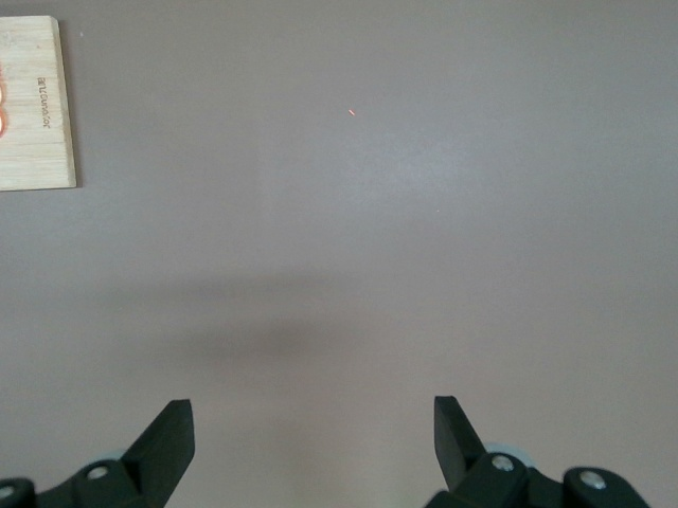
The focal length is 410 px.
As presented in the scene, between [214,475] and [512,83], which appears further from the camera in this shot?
[214,475]

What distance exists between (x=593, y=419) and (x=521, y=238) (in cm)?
32.0

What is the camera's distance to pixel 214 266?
62.3 centimetres

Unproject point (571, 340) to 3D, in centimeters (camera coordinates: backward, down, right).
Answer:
(-63.9, 13.3, 36.1)

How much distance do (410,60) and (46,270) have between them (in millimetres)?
632

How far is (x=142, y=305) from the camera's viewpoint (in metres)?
0.629

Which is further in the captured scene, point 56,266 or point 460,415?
point 56,266

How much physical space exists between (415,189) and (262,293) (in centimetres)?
28.0

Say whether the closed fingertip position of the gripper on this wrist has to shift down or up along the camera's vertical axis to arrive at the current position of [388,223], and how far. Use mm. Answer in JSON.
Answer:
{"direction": "up", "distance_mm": 108}

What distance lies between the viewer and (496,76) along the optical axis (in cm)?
59.6

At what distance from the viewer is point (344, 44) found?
0.590 m

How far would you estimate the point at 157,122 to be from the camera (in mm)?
600

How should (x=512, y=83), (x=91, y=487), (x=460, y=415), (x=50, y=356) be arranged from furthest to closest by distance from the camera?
(x=50, y=356) > (x=512, y=83) > (x=460, y=415) > (x=91, y=487)

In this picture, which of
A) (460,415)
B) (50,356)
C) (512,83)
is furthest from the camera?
(50,356)

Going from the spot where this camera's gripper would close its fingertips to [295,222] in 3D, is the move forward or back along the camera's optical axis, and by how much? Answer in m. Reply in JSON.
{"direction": "forward", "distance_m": 0.453}

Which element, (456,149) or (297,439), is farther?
(297,439)

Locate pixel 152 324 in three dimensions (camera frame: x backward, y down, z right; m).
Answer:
(-0.632, 0.107, -0.294)

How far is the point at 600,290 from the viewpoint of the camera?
631 millimetres

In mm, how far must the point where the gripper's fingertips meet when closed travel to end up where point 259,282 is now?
477

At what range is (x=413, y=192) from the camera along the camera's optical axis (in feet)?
2.012

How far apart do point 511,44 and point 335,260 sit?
0.407 metres

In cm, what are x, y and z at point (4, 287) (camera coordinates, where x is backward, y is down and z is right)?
(-62.4, 4.9, -51.8)

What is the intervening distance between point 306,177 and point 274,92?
131mm

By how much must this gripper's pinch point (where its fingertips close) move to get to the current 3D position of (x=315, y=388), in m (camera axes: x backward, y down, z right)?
(-0.481, 0.150, -0.031)

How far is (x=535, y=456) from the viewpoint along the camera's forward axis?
0.659 metres

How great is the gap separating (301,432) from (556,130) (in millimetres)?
607

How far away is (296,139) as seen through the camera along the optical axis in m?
0.604
